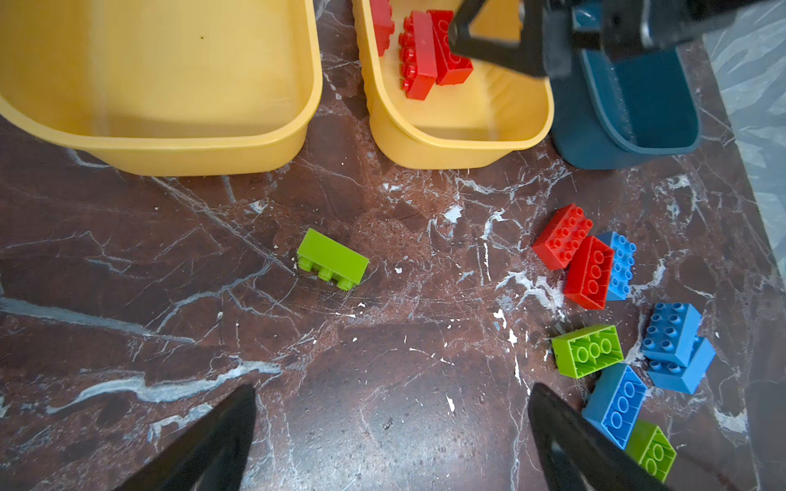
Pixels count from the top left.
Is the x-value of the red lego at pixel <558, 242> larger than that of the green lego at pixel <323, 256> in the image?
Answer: Yes
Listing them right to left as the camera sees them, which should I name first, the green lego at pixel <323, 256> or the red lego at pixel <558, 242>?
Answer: The red lego
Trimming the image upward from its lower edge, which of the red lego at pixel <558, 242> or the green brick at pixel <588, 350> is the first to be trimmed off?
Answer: The green brick
